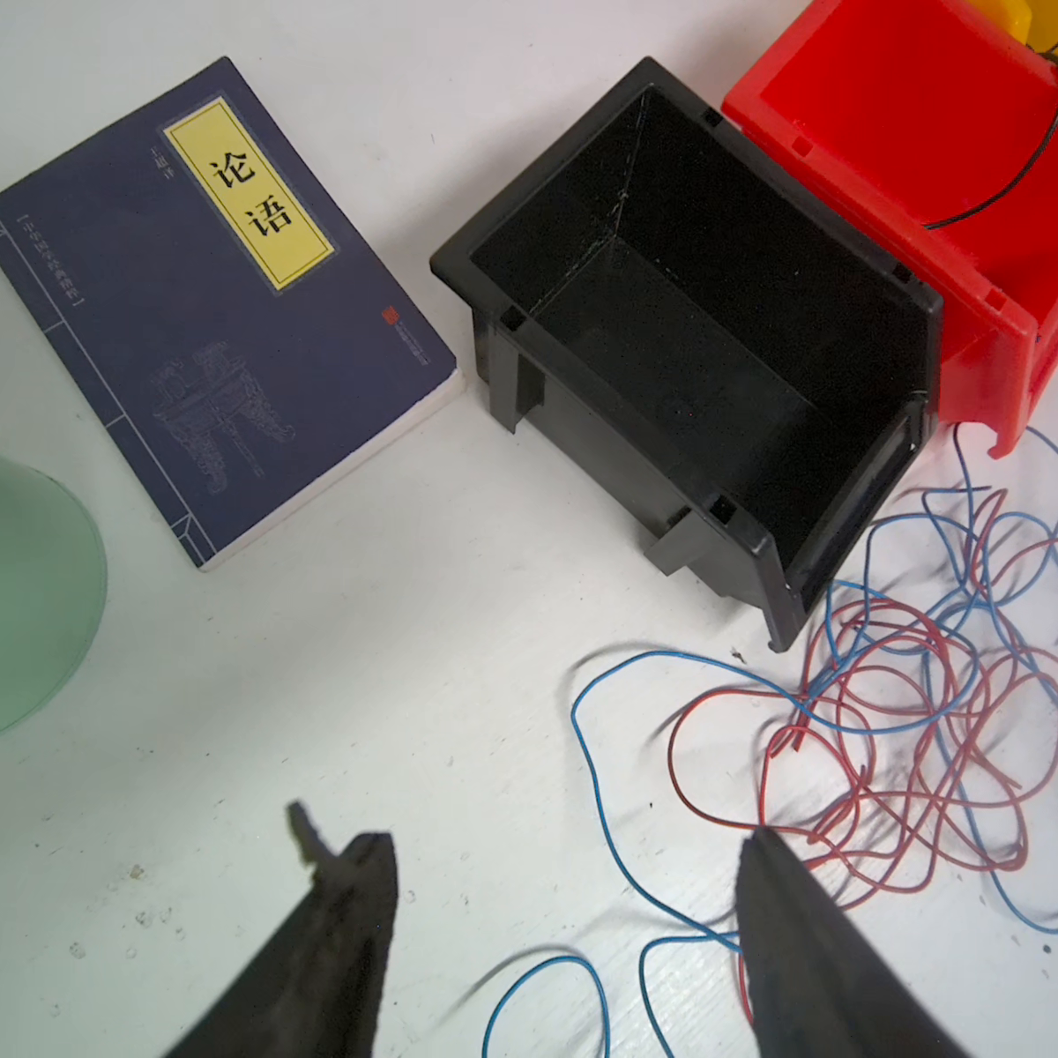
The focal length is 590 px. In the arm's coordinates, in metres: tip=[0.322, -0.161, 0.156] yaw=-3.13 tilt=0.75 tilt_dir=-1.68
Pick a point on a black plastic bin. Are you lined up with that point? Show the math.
Black plastic bin: at (700, 328)
Where the gripper would land if lowered vertically: (530, 764)
Error right in the picture ≈ 0.079 m
Error up in the picture ≈ 0.183 m
Picture right, in the arm's axes = (cos(yaw), sin(yaw)) = (cos(-3.13), sin(-3.13)) = (-1.000, -0.012)
Picture up, in the arm's axes = (-sin(yaw), cos(yaw)) = (0.012, -1.000)
Move = error right × picture right + error up × picture up = 0.079 × (-1.000, -0.012) + 0.183 × (0.012, -1.000) = (-0.077, -0.184) m
Target = tip + move = (0.322, -0.161) + (-0.077, -0.184) = (0.245, -0.345) m
Distance to move = √((-0.077)² + (-0.184)²) = 0.199 m
Lined up (within 0.02 m)? 0.199 ≥ 0.02, so no
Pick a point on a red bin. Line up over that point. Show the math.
Red bin: at (894, 100)
Where the gripper would land if lowered vertically: (530, 764)
Error right in the picture ≈ 0.179 m
Error up in the picture ≈ 0.294 m
Picture right, in the arm's axes = (cos(yaw), sin(yaw)) = (cos(-3.13), sin(-3.13)) = (-1.000, -0.012)
Picture up, in the arm's axes = (-sin(yaw), cos(yaw)) = (0.012, -1.000)
Move = error right × picture right + error up × picture up = 0.179 × (-1.000, -0.012) + 0.294 × (0.012, -1.000) = (-0.175, -0.296) m
Target = tip + move = (0.322, -0.161) + (-0.175, -0.296) = (0.147, -0.457) m
Distance to move = √((-0.175)² + (-0.296)²) = 0.344 m
Lined up already (within 0.02 m)? 0.344 ≥ 0.02, so no
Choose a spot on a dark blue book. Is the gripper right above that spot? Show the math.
Dark blue book: at (242, 339)
Where the gripper would land if lowered vertically: (530, 764)
Error right in the picture ≈ -0.124 m
Error up in the picture ≈ 0.160 m
Picture right, in the arm's axes = (cos(yaw), sin(yaw)) = (cos(-3.13), sin(-3.13)) = (-1.000, -0.012)
Picture up, in the arm's axes = (-sin(yaw), cos(yaw)) = (0.012, -1.000)
Move = error right × picture right + error up × picture up = -0.124 × (-1.000, -0.012) + 0.160 × (0.012, -1.000) = (0.126, -0.159) m
Target = tip + move = (0.322, -0.161) + (0.126, -0.159) = (0.448, -0.320) m
Distance to move = √(0.126² + (-0.159)²) = 0.203 m
Lined up (within 0.02 m)? 0.203 ≥ 0.02, so no
